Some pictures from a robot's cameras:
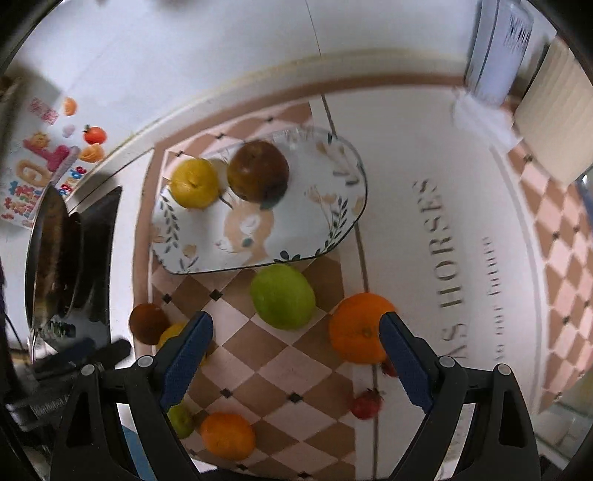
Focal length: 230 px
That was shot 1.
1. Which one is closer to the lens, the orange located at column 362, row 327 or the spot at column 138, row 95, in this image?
the orange located at column 362, row 327
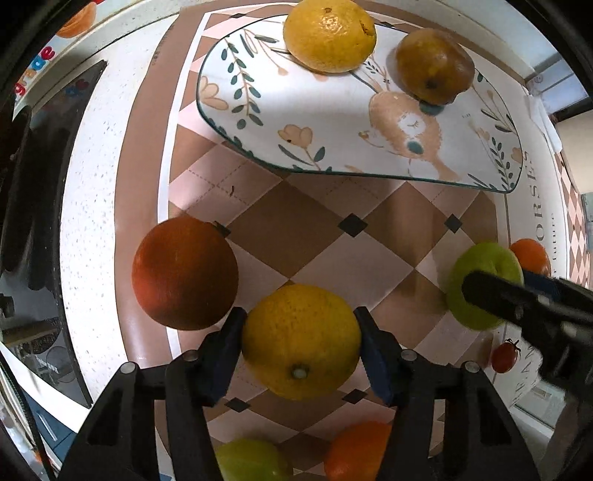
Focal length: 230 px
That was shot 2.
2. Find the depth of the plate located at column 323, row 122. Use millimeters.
129mm
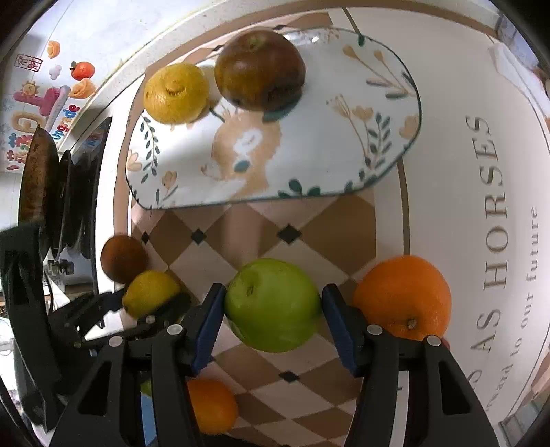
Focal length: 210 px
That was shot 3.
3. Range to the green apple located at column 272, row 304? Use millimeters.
92mm
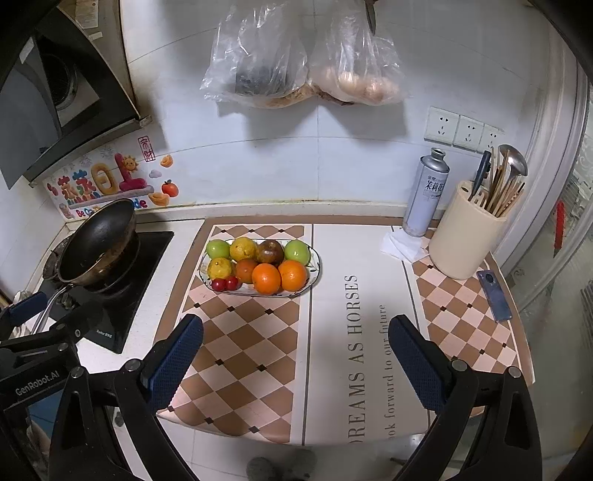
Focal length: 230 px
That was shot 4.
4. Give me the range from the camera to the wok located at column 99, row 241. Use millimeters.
540mm
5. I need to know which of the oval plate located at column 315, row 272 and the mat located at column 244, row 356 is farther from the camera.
the oval plate
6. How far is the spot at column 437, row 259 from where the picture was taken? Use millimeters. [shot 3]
115mm
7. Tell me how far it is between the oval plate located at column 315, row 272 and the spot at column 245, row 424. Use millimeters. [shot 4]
343mm
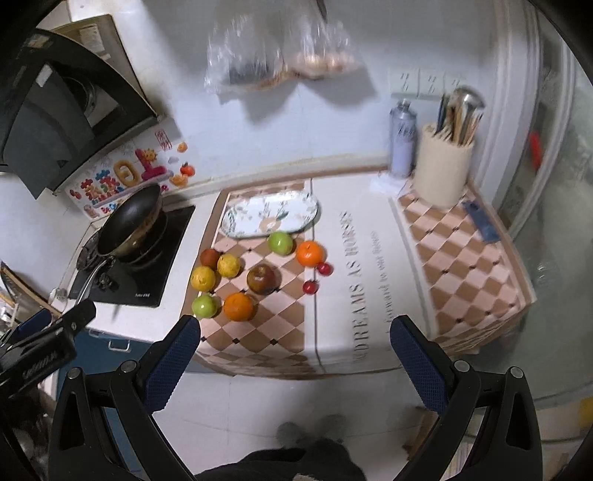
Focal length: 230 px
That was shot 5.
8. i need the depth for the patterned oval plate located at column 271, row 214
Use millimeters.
653mm
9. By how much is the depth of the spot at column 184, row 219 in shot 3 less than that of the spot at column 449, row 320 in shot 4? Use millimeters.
220mm
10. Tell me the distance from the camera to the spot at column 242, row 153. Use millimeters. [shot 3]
160mm
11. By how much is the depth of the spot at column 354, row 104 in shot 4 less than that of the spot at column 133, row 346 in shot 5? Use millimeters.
167mm
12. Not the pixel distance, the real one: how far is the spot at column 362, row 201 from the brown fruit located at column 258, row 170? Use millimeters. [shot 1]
104mm
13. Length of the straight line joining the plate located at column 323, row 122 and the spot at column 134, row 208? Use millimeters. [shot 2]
141mm
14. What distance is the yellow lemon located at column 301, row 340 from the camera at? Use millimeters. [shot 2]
81mm
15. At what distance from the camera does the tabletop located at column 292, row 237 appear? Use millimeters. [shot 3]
153mm
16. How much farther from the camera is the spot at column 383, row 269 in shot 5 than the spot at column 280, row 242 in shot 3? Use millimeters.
329mm
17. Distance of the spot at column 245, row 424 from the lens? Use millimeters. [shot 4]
306mm
